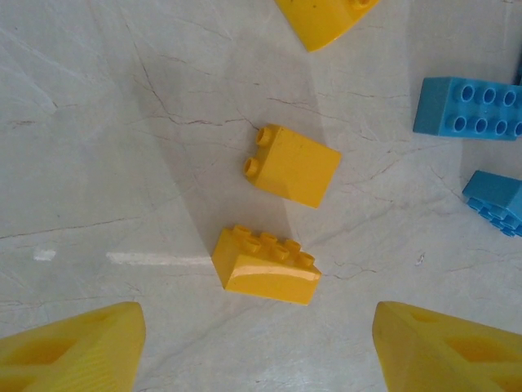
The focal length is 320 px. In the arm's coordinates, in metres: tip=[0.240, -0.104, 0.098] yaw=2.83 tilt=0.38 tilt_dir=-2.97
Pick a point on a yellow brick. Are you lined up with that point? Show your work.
Yellow brick: at (318, 20)
Spot straight below the gripper: (204, 223)
Gap right in the image ≈ 0.053 m
Gap up in the image ≈ 0.096 m
Image right, in the arm's axes = (cos(yaw), sin(yaw)) = (cos(2.83), sin(2.83)) = (-0.952, 0.307)
Image up, in the arm's axes = (-sin(yaw), cos(yaw)) = (-0.307, -0.952)
Move = gap right × image right + gap up × image up = 0.053 × (-0.952, 0.307) + 0.096 × (-0.307, -0.952) = (-0.080, -0.075) m
Target = tip + move = (0.240, -0.104) + (-0.080, -0.075) = (0.160, -0.179) m
Length of the move = √((-0.080)² + (-0.075)²) = 0.110 m
Lined up (within 0.02 m)? 0.110 ≥ 0.02, so no
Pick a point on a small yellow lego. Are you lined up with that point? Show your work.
Small yellow lego: at (259, 265)
Spot straight below the gripper: (204, 223)
Gap right in the image ≈ 0.019 m
Gap up in the image ≈ -0.012 m
Image right, in the arm's axes = (cos(yaw), sin(yaw)) = (cos(2.83), sin(2.83)) = (-0.952, 0.307)
Image up, in the arm's axes = (-sin(yaw), cos(yaw)) = (-0.307, -0.952)
Move = gap right × image right + gap up × image up = 0.019 × (-0.952, 0.307) + (-0.012) × (-0.307, -0.952) = (-0.014, 0.017) m
Target = tip + move = (0.240, -0.104) + (-0.014, 0.017) = (0.226, -0.087) m
Length of the move = √((-0.014)² + 0.017²) = 0.022 m
Lined up (within 0.02 m)? 0.022 ≥ 0.02, so no
